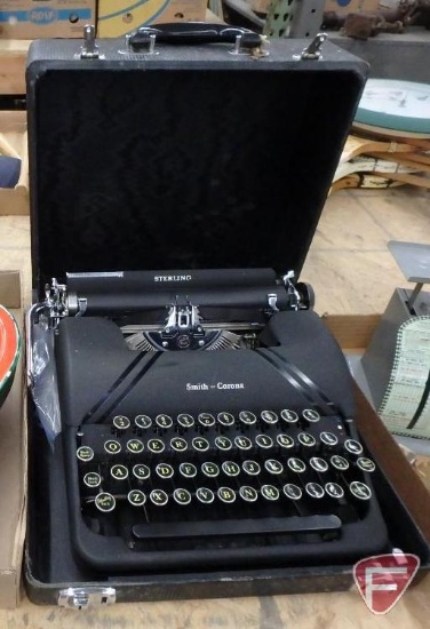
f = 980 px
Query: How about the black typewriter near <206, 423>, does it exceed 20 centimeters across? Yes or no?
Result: yes
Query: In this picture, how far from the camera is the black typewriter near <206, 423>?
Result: 89.4 centimeters
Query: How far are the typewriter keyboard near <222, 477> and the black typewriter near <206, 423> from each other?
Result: 5.1 centimeters
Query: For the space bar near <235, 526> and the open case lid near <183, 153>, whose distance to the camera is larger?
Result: the open case lid
